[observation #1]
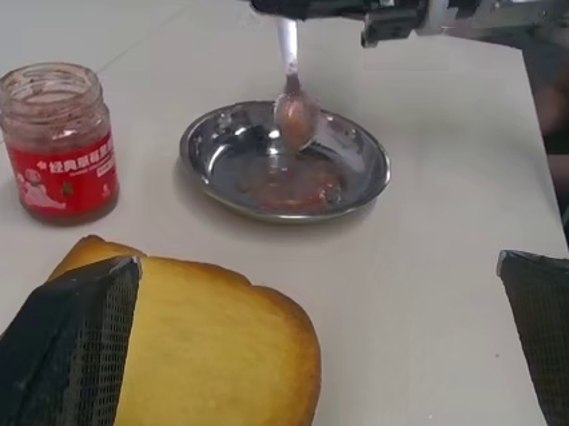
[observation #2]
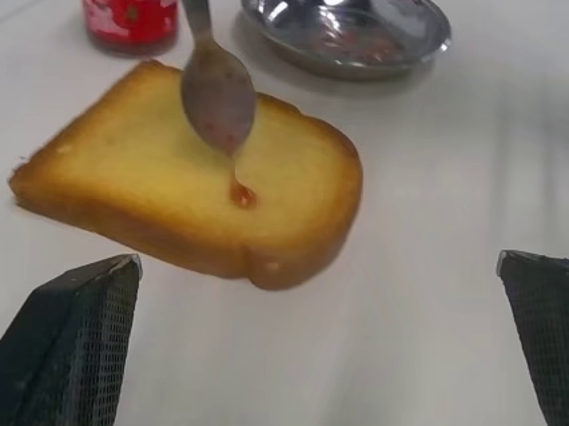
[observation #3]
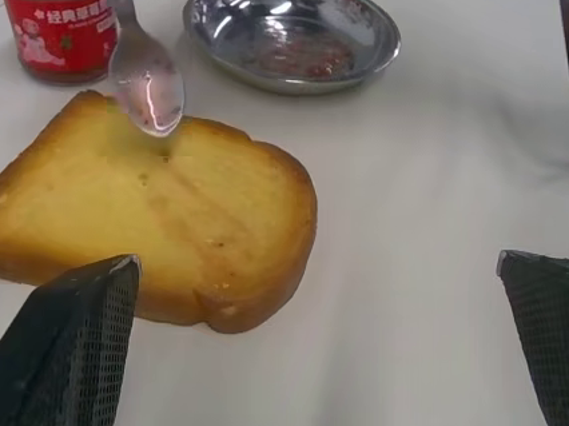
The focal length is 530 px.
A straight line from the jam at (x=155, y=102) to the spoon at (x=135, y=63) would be 1.9 cm long.
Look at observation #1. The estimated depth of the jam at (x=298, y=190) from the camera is 35.7 cm.
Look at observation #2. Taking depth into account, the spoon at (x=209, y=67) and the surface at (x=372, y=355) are 13.0 cm apart.
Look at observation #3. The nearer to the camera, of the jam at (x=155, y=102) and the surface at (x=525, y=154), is the jam at (x=155, y=102).
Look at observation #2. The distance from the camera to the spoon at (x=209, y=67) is 21.1 cm.
